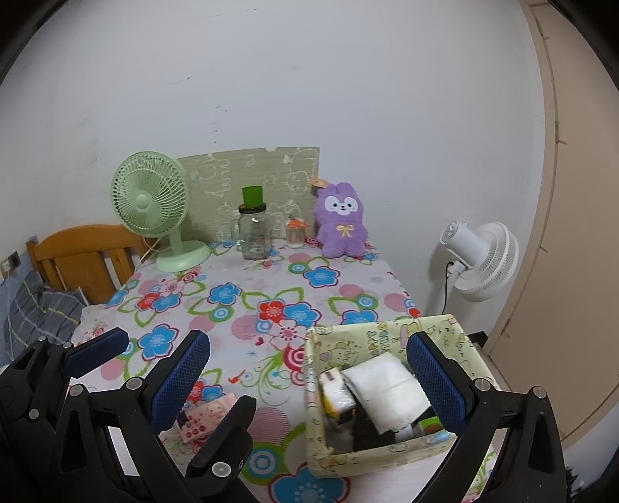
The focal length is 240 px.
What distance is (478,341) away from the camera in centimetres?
115.5

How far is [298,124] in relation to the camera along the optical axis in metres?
0.597

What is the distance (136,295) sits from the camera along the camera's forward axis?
471mm

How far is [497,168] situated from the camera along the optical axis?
664mm

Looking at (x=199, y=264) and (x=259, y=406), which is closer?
(x=259, y=406)

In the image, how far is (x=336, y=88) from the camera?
54.4 centimetres

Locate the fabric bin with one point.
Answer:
(387,455)

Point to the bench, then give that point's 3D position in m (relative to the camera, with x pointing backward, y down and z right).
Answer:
(240, 310), at (-0.446, 0.087, -0.130)

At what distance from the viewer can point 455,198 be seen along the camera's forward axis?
2.388ft

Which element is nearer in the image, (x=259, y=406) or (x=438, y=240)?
(x=259, y=406)

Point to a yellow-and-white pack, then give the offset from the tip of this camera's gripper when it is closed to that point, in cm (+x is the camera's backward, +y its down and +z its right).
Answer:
[337, 391], offset (-8.0, 8.7, 2.9)

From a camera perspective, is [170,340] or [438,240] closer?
[170,340]

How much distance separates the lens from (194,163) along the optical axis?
2.030ft

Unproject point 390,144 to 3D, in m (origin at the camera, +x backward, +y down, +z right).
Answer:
(-0.635, -0.371, 0.254)

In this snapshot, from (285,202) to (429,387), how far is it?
2.235 feet

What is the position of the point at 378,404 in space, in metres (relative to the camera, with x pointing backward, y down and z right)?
(-0.203, 0.140, 0.071)

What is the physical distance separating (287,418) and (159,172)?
521mm

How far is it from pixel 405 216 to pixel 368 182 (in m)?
0.182

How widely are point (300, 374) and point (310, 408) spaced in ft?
0.482

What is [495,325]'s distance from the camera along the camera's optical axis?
40.30 inches
